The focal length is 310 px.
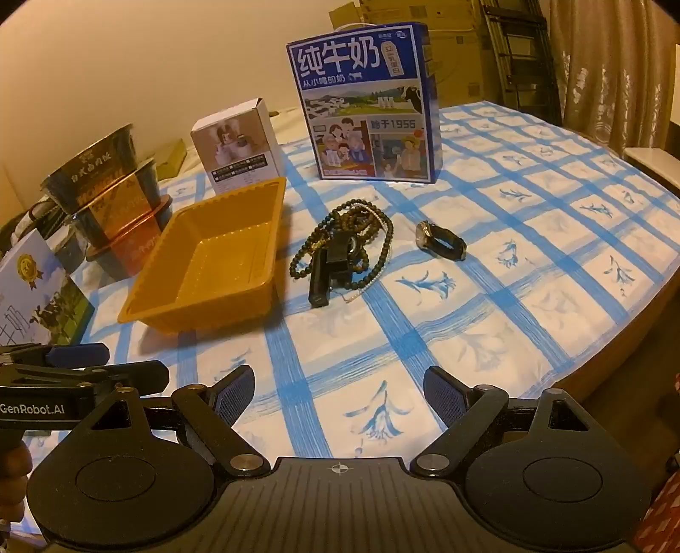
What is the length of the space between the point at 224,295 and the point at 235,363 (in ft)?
0.24

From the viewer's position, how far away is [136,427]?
0.201 feet

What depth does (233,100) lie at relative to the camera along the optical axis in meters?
1.09

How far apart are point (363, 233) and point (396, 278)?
0.10 metres

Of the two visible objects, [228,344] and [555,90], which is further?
[555,90]

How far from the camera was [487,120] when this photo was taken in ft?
2.35

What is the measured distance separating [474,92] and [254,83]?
2.820 ft

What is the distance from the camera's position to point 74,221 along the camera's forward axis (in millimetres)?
396

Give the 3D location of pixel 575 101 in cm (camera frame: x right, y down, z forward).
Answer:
(125.4, -102.4, 109.3)

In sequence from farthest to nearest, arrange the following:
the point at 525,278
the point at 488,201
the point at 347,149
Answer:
the point at 347,149 > the point at 488,201 > the point at 525,278

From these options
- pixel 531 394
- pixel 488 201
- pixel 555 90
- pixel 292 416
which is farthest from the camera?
pixel 555 90

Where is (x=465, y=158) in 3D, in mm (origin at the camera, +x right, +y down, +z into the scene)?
(250, -269, 552)

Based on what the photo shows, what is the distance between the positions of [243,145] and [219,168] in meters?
0.07

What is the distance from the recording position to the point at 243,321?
0.36 metres

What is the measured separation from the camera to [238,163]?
20.99 inches

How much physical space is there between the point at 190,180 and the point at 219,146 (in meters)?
0.38

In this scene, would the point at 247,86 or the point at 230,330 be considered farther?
the point at 247,86

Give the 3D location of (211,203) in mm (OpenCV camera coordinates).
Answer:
(-216, -153, 492)

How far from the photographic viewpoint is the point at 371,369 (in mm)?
280

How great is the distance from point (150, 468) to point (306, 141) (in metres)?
0.89

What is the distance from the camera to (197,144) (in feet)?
1.62

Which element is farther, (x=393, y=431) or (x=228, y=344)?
(x=228, y=344)

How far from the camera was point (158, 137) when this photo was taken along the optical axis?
3.505 ft
